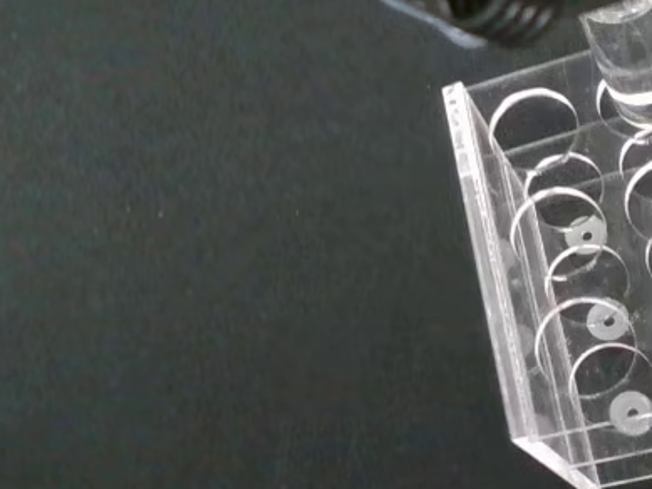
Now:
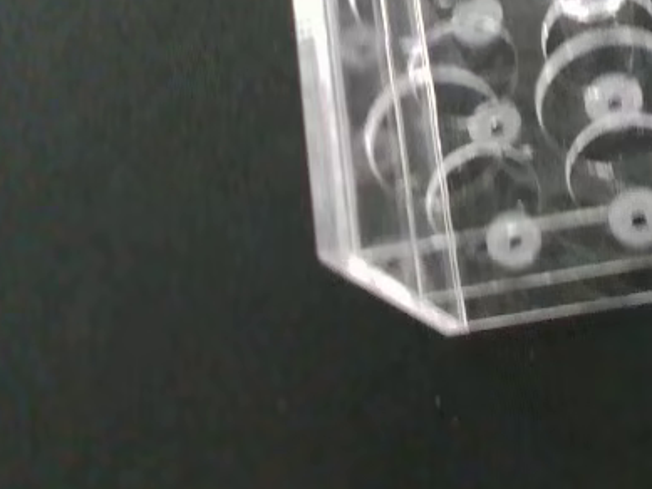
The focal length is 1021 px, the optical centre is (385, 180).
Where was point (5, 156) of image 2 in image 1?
[211, 346]
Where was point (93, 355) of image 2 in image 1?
out of view
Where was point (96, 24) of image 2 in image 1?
[279, 238]
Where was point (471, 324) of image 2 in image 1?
[602, 483]
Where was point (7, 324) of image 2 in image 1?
[220, 485]
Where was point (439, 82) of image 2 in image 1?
[560, 283]
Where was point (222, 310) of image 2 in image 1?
[395, 471]
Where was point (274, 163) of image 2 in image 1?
[429, 348]
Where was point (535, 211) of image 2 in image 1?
out of view
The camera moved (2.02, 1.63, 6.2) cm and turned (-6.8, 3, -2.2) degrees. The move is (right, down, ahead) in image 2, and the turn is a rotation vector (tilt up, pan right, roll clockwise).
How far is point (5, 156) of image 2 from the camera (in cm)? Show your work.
Match in image 1: (211, 346)
Lens distortion: small
Corrected for the turn = (211, 346) rotated by (6.8, -3, 2.2) degrees = (154, 217)
Parallax in x = 154 - 5 = 149 px
Pixels from centre = 154 - 385 = -231 px
Depth = (focal length * move right - pixels from centre * move ahead) / parallax = (1021 * 2.02 - (-231) * 6.2) / 149 = (2062.42 - (-1432.2)) / 149 = 3494.62 / 149 = 23.5 cm
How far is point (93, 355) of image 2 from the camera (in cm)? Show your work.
Match in image 1: out of view, so can't triangulate
Depth by eye ≈ 22.0 cm
